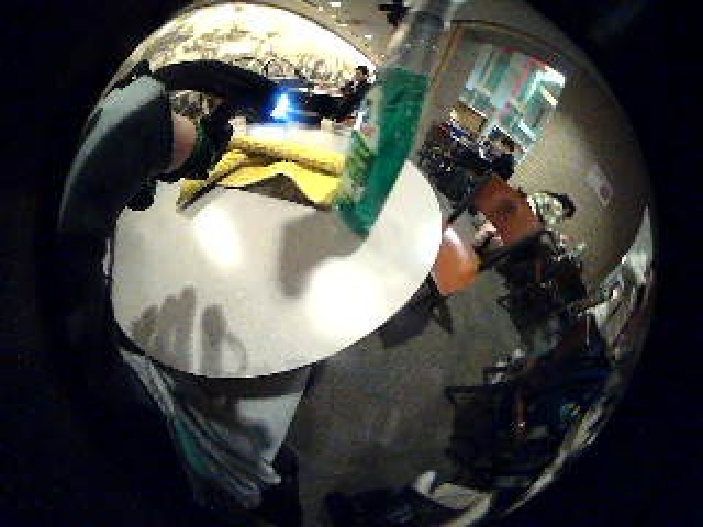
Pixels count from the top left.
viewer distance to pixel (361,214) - 18.6 cm
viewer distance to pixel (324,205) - 21.0 cm
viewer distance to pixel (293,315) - 12.6 cm
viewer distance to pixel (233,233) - 14.8 cm
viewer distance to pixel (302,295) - 13.9 cm
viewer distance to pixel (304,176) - 22.4 cm
